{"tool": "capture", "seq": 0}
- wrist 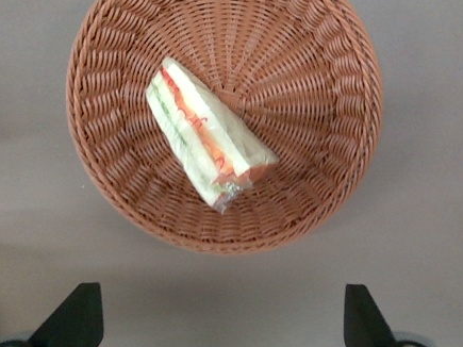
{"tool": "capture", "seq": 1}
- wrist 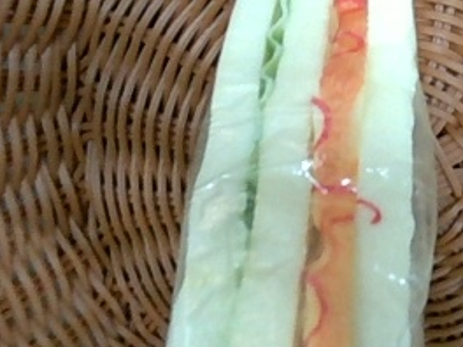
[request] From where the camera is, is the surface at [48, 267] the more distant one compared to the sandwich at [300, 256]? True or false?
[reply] True
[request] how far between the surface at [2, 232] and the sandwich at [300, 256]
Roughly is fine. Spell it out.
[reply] Twelve centimetres
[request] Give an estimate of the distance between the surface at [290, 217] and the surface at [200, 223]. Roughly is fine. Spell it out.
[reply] Two centimetres
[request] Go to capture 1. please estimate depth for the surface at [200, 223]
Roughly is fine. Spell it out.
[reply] Fifteen centimetres
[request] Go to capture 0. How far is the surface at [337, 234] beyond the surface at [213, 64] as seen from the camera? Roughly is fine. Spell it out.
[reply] Seven centimetres
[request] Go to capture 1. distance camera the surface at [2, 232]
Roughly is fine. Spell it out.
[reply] Twenty-three centimetres
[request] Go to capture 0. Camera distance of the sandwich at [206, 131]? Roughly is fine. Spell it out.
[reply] Thirty-four centimetres
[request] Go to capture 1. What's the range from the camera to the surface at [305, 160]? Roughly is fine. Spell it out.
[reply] Fifteen centimetres
